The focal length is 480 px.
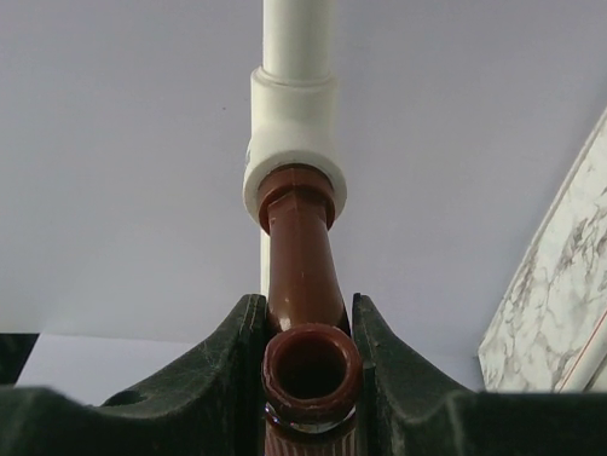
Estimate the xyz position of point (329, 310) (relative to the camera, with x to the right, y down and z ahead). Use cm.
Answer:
(0.7, 2.0, 11.7)

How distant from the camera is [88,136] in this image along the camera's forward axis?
0.67m

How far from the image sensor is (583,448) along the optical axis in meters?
0.03

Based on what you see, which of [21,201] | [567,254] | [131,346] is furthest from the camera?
[131,346]

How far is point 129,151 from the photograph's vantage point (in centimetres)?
67.8

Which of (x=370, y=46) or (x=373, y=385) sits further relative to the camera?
(x=370, y=46)

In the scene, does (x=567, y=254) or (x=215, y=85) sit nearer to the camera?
(x=215, y=85)

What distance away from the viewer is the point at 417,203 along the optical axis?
728mm

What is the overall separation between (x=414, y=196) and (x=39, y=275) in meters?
0.68

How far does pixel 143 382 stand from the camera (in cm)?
8.5

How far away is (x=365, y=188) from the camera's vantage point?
713 millimetres

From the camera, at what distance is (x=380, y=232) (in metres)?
0.78

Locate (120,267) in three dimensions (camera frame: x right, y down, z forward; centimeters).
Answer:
(-32.2, 7.1, 85.1)

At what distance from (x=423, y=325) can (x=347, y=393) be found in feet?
2.94

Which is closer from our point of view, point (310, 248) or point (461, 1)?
point (310, 248)

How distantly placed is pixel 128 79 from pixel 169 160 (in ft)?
0.40

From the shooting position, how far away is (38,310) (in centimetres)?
94.7

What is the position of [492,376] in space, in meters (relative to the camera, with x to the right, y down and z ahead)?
(0.359, 0.282, 0.866)

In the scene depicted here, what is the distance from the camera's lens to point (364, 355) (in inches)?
3.88

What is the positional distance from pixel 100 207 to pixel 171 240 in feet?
0.38

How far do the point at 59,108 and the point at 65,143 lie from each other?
0.06 metres

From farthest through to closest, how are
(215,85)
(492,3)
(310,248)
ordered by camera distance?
(215,85)
(492,3)
(310,248)

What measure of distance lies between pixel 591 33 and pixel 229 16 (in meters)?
0.42
